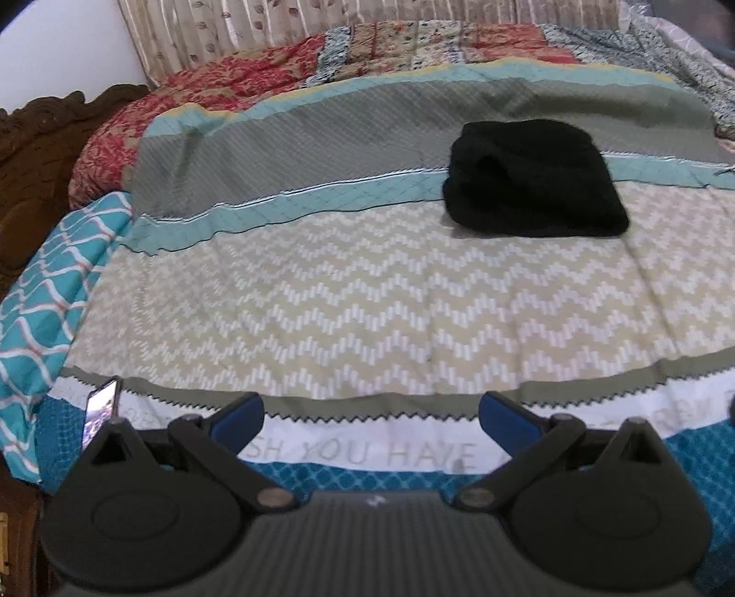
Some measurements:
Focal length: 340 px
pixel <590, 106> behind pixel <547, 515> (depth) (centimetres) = 41.7
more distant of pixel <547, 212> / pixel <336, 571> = pixel <547, 212>
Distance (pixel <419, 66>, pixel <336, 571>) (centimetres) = 84.4
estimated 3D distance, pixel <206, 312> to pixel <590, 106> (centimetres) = 73.1
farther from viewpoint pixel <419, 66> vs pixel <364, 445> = pixel <419, 66>
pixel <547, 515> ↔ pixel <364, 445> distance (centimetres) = 20.3
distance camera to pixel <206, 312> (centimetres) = 37.9
